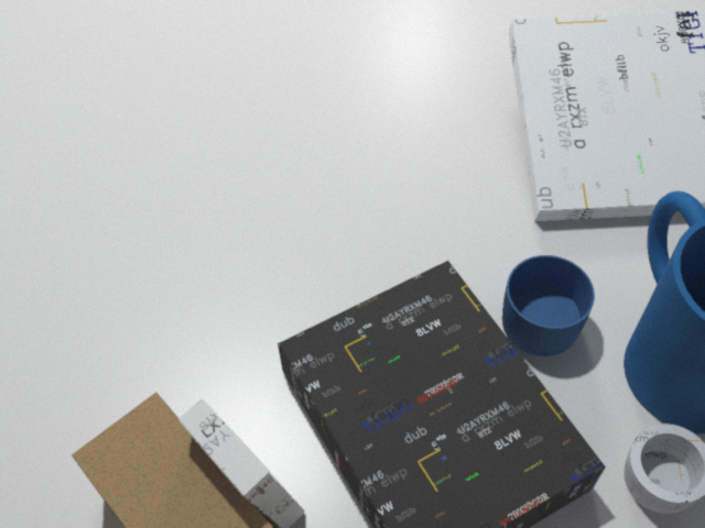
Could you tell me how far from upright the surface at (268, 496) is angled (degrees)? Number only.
0
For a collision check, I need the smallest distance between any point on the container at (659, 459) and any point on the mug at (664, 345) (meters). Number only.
0.009
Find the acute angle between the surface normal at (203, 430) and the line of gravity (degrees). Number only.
10
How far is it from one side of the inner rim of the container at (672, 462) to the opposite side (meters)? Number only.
0.028
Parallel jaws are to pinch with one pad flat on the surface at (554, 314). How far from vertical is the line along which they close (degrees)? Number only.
0
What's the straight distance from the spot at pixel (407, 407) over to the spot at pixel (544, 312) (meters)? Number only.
0.102
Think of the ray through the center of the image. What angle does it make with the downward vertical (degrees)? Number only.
34
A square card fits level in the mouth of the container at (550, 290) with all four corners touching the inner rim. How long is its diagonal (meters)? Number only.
0.041
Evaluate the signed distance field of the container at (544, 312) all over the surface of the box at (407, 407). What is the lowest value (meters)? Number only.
0.011
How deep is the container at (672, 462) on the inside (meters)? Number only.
0.018
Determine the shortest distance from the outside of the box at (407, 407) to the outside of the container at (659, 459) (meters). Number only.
0.015
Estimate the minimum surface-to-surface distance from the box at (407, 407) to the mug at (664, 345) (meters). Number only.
0.048
